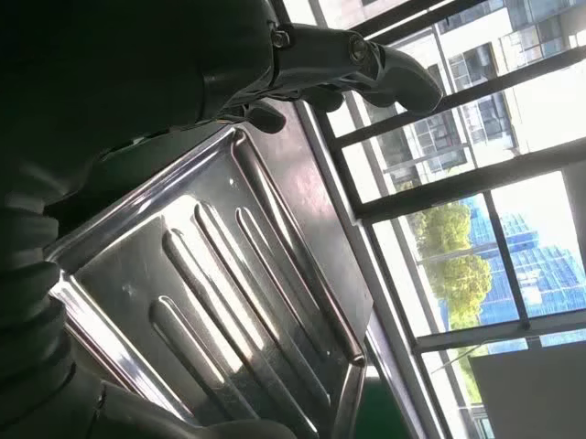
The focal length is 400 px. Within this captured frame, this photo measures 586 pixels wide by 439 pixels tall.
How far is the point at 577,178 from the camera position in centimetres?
194.4

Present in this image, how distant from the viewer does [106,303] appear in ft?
0.698

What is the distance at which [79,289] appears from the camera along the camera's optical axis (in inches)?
7.90

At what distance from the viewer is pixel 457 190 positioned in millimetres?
2243

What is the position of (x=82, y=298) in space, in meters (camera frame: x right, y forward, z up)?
(-0.102, 0.200, -0.039)

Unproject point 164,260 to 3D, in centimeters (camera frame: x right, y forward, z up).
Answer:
(-8.2, 26.0, -2.6)

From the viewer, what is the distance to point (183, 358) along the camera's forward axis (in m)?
0.249

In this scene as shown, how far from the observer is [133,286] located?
0.231 meters

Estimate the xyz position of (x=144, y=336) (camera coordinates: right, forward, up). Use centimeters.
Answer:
(-8.3, 22.8, -6.6)

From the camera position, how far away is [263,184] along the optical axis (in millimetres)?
369

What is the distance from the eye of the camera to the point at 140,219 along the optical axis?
0.248 m

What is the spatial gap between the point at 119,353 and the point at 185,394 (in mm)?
53

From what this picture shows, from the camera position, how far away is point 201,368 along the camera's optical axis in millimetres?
261
